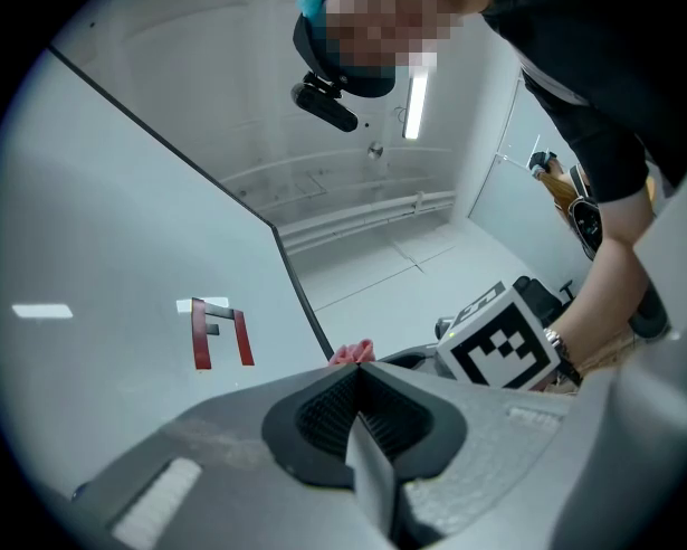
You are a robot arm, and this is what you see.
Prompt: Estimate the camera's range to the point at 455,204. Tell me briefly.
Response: 7.7 ft from the camera.

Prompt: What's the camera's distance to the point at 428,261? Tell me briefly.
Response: About 6.7 ft.

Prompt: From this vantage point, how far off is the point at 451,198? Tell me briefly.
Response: Approximately 7.6 ft.

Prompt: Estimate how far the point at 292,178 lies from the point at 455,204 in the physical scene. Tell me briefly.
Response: Best guess: 8.4 ft.

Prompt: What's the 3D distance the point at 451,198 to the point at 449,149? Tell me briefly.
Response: Roughly 2.6 ft in a straight line.

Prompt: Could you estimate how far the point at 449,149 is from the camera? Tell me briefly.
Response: Roughly 6.4 ft from the viewpoint.

